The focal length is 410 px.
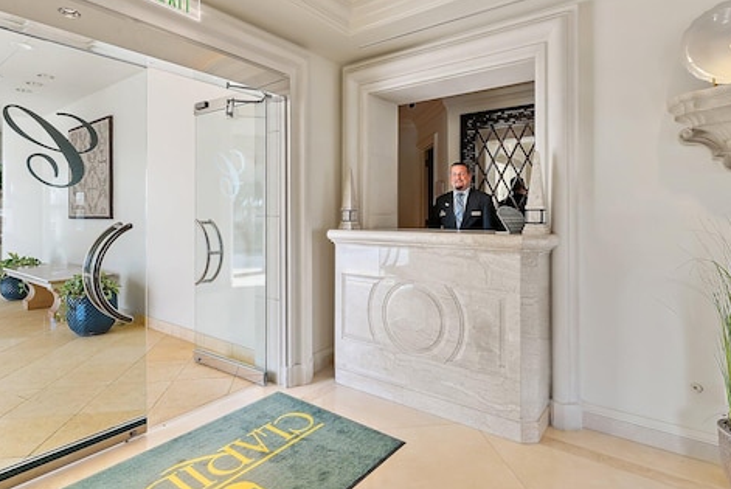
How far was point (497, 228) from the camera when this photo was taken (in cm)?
348

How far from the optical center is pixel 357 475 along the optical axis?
2.11m

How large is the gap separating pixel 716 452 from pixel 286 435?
2.30 m

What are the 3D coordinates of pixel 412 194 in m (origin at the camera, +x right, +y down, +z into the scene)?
(0.73, -0.80, 6.37)

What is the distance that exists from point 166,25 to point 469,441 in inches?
115

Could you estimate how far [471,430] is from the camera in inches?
100

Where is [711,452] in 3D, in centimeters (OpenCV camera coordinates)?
(181, 108, 223)

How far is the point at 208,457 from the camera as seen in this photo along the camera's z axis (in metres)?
2.27

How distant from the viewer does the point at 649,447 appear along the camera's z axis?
7.75ft

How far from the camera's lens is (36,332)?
2552 mm

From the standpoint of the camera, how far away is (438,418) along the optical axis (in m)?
2.70

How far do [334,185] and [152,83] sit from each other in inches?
91.3

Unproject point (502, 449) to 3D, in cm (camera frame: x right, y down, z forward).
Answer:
(76, 112, 235)

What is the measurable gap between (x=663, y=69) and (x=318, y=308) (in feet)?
9.18

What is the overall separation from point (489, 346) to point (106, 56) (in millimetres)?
2807

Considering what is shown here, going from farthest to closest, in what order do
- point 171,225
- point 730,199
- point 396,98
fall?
point 171,225 > point 396,98 > point 730,199

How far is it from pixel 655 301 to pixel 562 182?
0.83m

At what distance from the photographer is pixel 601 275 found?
96.9 inches

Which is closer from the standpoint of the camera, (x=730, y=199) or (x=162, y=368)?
(x=730, y=199)

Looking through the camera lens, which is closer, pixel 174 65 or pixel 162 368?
pixel 174 65

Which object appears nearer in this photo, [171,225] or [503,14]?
[503,14]

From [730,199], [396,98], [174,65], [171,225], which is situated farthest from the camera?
[171,225]

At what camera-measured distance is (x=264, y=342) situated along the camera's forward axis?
10.8 feet
